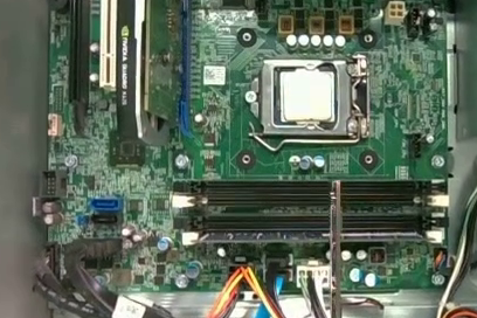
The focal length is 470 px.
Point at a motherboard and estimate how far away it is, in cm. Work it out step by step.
Pixel: (248, 39)
Edge pixels: (49, 91), (446, 91)
Size in pixels = 446 - 49 = 397 px
Actual size ≈ 24.3 cm
Distance from the camera = focal length · actual size / size in pixels = 470 · 24.3 / 397 = 28.8 cm
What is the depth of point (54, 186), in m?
0.269
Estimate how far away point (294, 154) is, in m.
0.285
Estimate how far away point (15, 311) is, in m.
0.250
